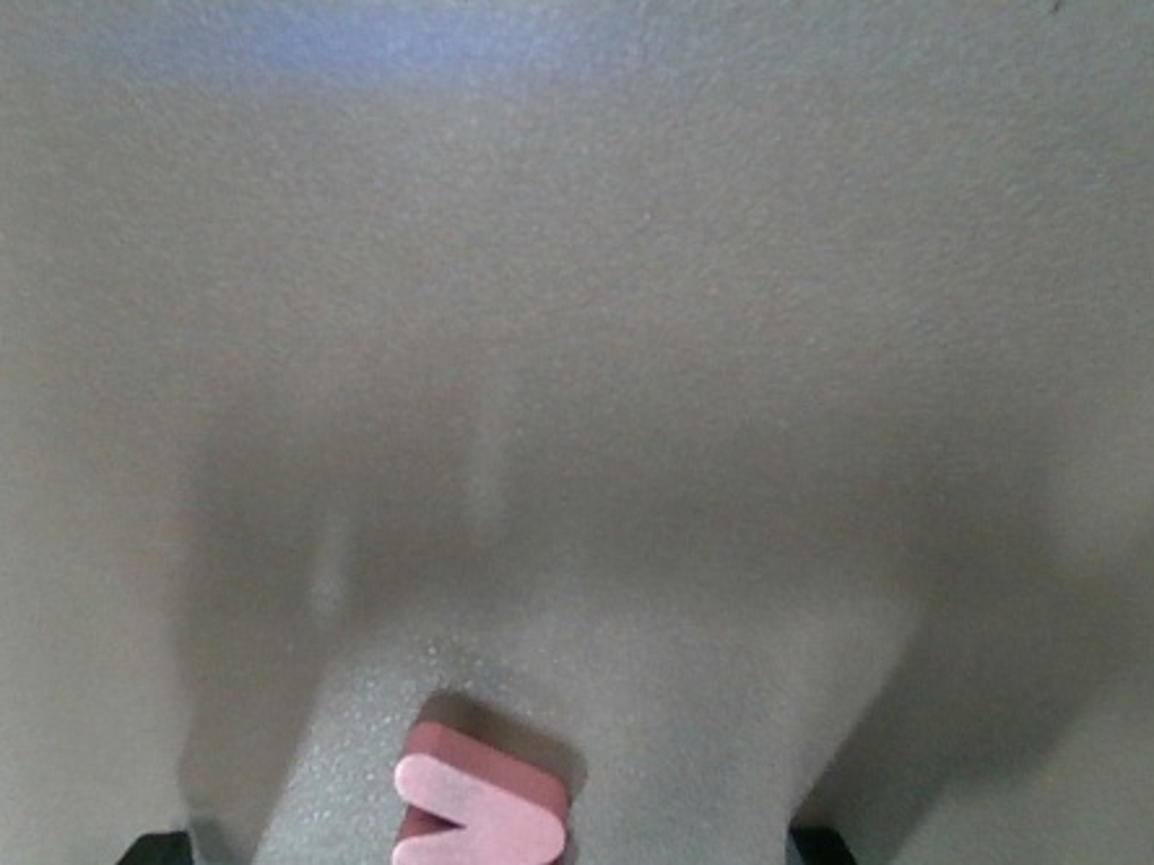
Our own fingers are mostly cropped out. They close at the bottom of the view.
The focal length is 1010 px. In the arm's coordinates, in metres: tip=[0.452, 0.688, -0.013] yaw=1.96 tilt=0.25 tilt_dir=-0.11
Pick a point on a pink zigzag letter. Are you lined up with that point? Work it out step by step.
Pink zigzag letter: pixel (482, 842)
Going straight down, the gripper lands at: (493, 842)
Error right in the picture ≈ 0.002 m
Error up in the picture ≈ 0.016 m
Picture right, in the arm's axes = (cos(yaw), sin(yaw)) = (cos(1.96), sin(1.96)) = (-0.379, 0.925)
Picture up, in the arm's axes = (-sin(yaw), cos(yaw)) = (-0.925, -0.379)
Move = error right * picture right + error up * picture up = 0.002 * (-0.379, 0.925) + 0.016 * (-0.925, -0.379) = (-0.016, -0.004) m
New position = tip + move = (0.452, 0.688) + (-0.016, -0.004) = (0.436, 0.684) m
Length of the move = sqrt((-0.016)^2 + (-0.004)^2) = 0.016 m
Lined up (within 0.02 m)? 0.016 < 0.02, so yes
